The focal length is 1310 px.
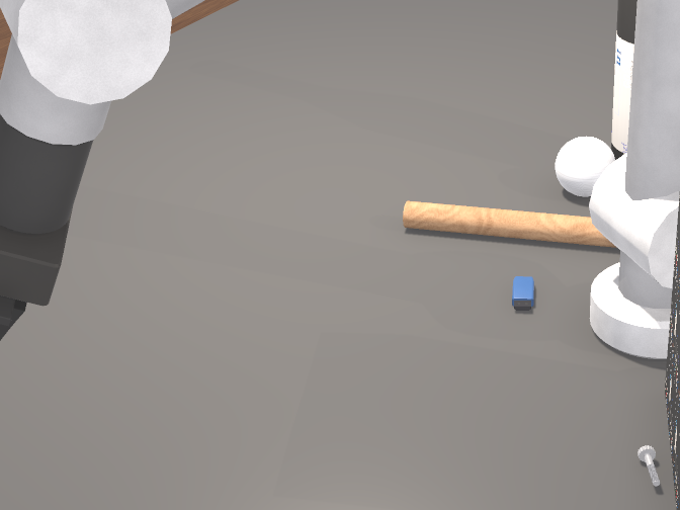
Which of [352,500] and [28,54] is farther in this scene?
[352,500]

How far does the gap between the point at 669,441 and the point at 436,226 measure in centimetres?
34.2

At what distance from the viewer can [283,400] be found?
994mm

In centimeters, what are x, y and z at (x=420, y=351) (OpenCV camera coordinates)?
(6.4, 7.7, 103.7)

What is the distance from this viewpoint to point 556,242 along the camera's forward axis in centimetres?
117.0

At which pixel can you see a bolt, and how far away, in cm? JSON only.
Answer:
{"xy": [648, 458], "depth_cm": 89.5}

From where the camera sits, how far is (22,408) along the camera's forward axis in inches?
39.63

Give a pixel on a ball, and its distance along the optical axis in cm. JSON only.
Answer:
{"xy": [582, 164], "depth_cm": 120.5}

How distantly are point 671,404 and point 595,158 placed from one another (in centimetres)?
34.9

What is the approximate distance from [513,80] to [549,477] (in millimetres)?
690

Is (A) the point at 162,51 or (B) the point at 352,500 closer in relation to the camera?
(A) the point at 162,51

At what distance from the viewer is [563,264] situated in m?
1.14

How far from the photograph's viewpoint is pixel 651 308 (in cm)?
100.5

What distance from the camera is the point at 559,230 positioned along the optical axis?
1153 millimetres

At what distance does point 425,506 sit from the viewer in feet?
2.89

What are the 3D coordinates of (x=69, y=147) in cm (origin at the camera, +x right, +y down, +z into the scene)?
(-15.0, -6.0, 72.4)

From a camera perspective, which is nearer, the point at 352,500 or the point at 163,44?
the point at 163,44

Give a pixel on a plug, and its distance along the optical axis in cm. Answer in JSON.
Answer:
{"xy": [523, 292], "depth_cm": 108.6}

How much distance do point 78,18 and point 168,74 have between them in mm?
921

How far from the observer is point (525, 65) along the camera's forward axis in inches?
60.01
